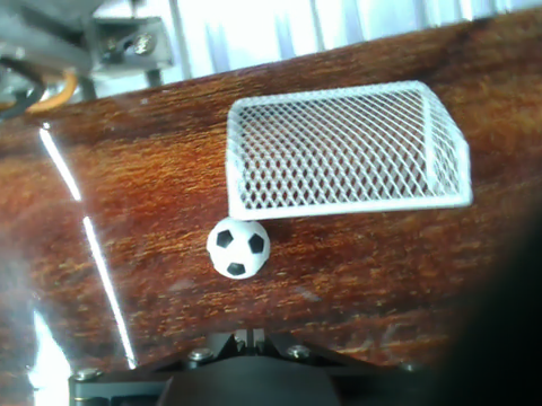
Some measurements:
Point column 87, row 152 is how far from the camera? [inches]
11.8

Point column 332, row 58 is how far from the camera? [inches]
11.5

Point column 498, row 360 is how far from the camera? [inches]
12.2

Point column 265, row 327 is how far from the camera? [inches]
12.3

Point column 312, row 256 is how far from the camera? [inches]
12.0

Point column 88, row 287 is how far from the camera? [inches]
12.2

